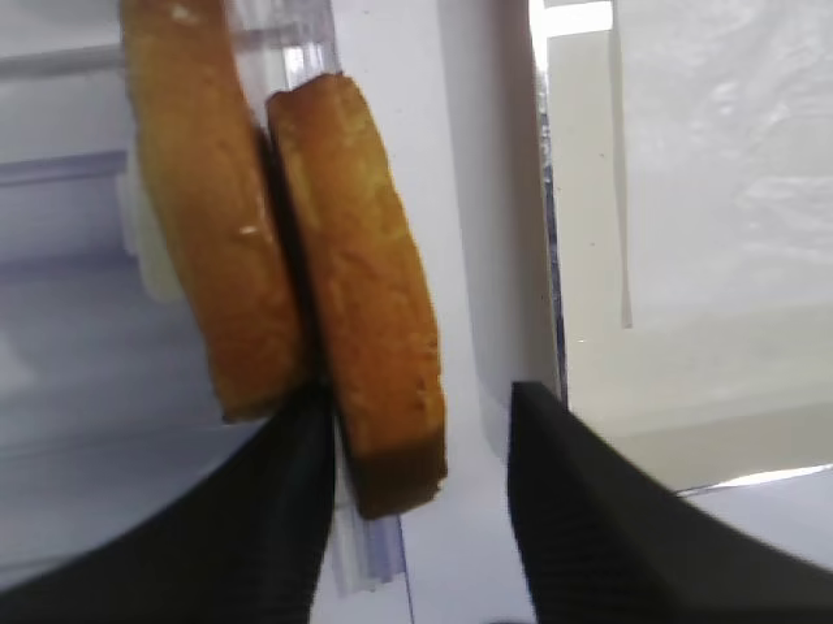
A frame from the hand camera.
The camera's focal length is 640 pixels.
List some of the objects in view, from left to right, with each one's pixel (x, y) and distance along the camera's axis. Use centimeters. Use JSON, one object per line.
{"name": "clear plastic container", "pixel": [109, 412], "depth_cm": 20.4}
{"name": "clear plastic container", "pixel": [690, 176], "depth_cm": 21.0}

